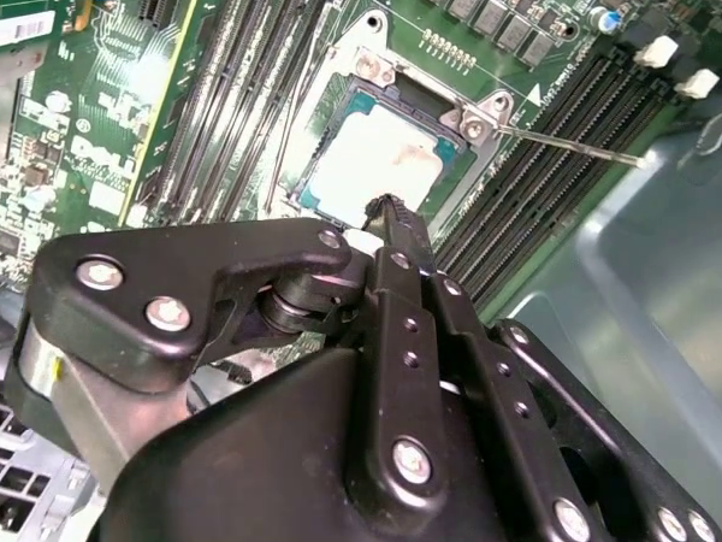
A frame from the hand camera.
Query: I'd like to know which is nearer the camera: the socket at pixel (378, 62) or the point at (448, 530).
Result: The point at (448, 530).
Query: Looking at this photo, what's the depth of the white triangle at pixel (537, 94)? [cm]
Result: 18.3 centimeters.
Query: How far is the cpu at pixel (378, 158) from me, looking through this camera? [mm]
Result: The cpu at pixel (378, 158) sits about 189 millimeters away.
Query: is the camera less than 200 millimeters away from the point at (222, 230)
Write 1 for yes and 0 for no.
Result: 1
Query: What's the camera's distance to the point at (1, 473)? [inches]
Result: Approximately 9.2 inches.
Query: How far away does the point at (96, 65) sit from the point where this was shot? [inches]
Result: Roughly 6.9 inches.
